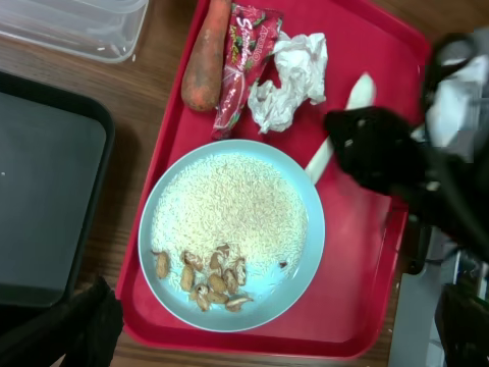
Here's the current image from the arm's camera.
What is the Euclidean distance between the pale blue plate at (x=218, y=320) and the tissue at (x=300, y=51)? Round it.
0.27 metres
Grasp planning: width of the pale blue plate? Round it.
0.19 metres
